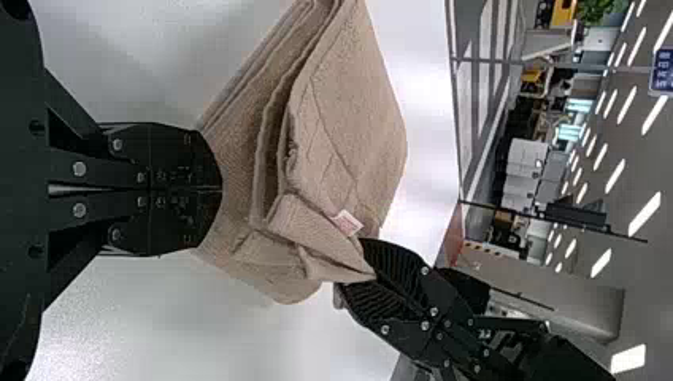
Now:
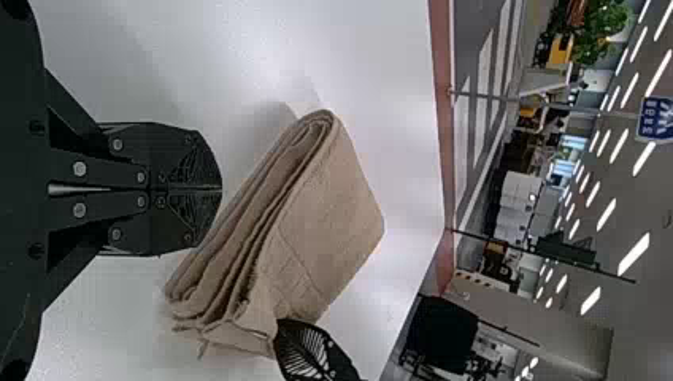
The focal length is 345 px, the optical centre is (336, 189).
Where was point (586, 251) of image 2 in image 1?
[596, 214]
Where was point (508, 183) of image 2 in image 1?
[514, 151]
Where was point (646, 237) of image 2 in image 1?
[657, 196]
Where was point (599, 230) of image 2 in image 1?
[608, 193]
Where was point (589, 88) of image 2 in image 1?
[594, 47]
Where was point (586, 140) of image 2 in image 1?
[592, 102]
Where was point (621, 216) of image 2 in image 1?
[631, 177]
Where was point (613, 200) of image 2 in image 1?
[622, 161]
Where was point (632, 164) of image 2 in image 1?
[641, 123]
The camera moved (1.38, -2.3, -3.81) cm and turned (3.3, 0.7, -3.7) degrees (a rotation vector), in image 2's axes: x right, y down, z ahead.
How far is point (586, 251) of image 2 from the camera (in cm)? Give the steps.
Match in image 1: (596, 214)
Lens distortion: small
With the camera's turn undone = (596, 214) rotated by (-3.3, -0.7, 3.7) degrees = (589, 250)
Shift in x = 589 - 586 = 3 px, too small to triangulate
Estimated depth ≈ 424.7 cm
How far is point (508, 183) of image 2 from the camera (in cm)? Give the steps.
Match in image 1: (514, 151)
Lens distortion: small
With the camera's turn undone = (514, 151) rotated by (-3.3, -0.7, 3.7) degrees = (509, 182)
Shift in x = 509 - 508 = 1 px, too small to triangulate
Estimated depth ≈ 770.8 cm
